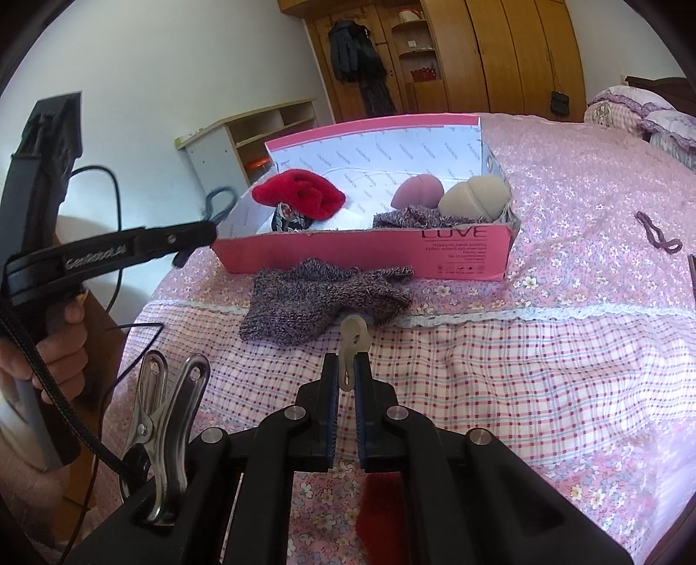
What is the direct line distance between pixel (505, 200) and pixel (132, 303)?
(A) 207 cm (B) 292 cm (C) 413 cm (D) 146 cm

(D) 146 cm

What is the direct line distance between pixel (357, 114) and pixel (255, 122)?
(A) 196 cm (B) 60 cm (C) 89 cm (D) 132 cm

(A) 196 cm

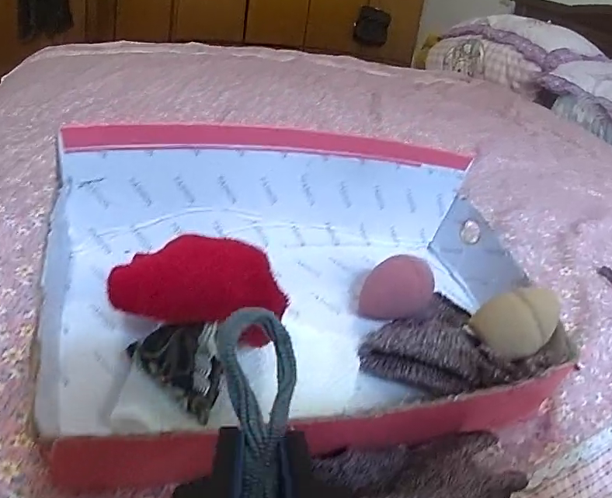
What is the direct line distance between pixel (188, 217) and pixel (351, 192)?
(A) 1 cm (B) 11 cm (C) 2 cm (D) 5 cm

(B) 11 cm

What is the direct line distance between pixel (253, 25) and pixel (103, 495)?
(A) 1820 cm (B) 297 cm (C) 994 cm (D) 543 cm

(B) 297 cm

